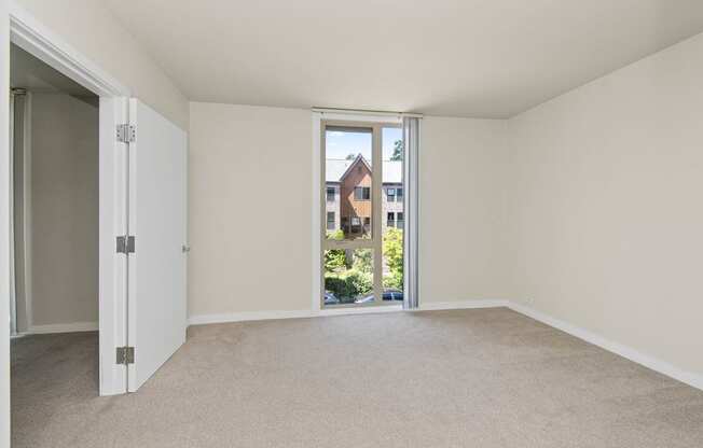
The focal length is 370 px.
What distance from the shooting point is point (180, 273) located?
3285 mm

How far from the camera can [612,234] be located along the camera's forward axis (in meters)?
3.23

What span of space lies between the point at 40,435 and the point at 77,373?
876 mm

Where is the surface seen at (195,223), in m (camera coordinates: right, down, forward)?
(-1.74, -0.01, 4.08)

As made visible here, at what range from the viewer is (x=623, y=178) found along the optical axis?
313cm

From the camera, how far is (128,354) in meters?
2.46

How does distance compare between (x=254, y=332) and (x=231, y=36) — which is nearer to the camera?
(x=231, y=36)

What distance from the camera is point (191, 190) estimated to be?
160 inches

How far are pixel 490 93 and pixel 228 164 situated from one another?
2927mm

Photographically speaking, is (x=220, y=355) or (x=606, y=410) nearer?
(x=606, y=410)

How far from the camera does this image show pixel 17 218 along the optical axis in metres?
3.68

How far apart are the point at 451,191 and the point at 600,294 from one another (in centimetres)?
197

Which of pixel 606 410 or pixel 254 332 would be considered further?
pixel 254 332

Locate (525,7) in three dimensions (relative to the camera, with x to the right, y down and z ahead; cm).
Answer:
(107, -133, 224)

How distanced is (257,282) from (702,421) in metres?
3.79

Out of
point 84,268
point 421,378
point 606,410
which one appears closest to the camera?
point 606,410

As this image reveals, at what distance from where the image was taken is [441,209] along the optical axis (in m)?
4.65

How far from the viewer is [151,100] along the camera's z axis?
2986 mm

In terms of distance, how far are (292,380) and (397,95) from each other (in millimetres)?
2885

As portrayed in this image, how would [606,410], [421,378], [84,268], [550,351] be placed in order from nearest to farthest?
[606,410] → [421,378] → [550,351] → [84,268]

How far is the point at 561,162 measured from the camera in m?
3.85

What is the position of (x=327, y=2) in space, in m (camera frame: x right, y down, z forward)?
(-0.15, -1.33, 2.20)

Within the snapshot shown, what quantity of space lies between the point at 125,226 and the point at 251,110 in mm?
2224
